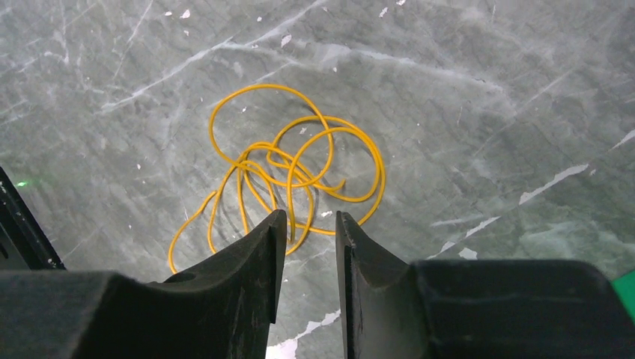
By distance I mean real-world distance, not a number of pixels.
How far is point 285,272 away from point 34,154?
222 millimetres

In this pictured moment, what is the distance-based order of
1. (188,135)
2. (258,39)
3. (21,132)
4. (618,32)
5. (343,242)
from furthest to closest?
(21,132) > (188,135) > (258,39) > (618,32) > (343,242)

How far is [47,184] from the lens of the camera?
0.25 meters

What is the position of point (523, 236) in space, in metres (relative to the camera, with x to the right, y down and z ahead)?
(0.093, 0.027, 0.149)

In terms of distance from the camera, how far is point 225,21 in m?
0.18

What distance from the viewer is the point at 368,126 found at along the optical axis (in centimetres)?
16.5

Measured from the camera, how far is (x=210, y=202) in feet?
0.66

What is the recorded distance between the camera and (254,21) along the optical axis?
177mm

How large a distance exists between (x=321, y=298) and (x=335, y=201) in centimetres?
5.8

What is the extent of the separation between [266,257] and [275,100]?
104mm

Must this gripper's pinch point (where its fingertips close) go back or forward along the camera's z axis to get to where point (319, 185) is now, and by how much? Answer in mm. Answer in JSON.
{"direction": "forward", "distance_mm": 25}

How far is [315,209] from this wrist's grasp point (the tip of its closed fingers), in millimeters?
31

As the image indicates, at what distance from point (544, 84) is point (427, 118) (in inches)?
1.96

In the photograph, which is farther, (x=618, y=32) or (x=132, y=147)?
(x=132, y=147)

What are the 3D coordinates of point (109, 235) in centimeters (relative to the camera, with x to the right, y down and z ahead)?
(-15.5, 4.2, 23.3)

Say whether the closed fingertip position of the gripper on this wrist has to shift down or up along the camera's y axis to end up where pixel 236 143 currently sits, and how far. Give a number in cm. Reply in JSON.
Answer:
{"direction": "up", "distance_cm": 3.9}

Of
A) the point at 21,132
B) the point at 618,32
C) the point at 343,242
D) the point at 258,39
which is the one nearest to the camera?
the point at 343,242

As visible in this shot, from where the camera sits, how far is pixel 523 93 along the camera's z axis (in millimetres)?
142

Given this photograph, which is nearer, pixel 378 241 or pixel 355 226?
pixel 355 226

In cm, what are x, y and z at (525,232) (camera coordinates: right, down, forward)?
(9.3, 2.5, 14.9)

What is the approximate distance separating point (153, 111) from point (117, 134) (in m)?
0.04

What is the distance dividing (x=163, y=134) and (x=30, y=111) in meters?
0.13

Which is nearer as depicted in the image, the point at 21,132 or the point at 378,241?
the point at 378,241

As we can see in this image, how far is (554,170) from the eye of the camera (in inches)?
5.59

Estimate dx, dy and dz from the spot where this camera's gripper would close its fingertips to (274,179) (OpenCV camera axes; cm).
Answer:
(-2.2, -1.8, 3.6)

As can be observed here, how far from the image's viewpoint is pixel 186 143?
0.662 ft

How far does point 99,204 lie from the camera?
233 millimetres
